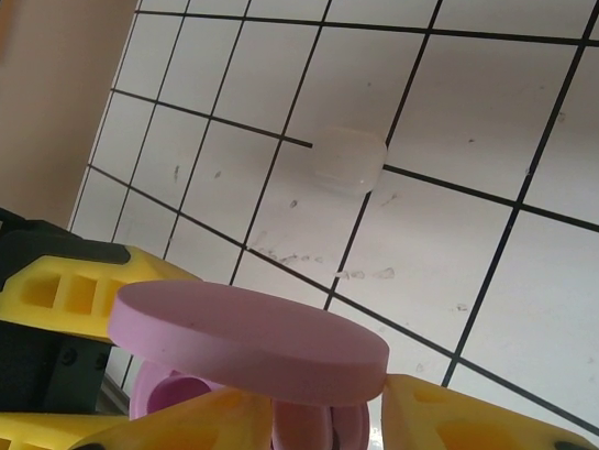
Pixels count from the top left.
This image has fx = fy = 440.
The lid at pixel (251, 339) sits 2.9 inches from the camera.
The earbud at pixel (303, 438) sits 3.6 inches from the camera.
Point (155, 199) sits 18.5 inches from the camera.
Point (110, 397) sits 18.1 inches from the camera.
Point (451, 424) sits 2.7 inches from the camera.
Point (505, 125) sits 10.5 inches from the camera.
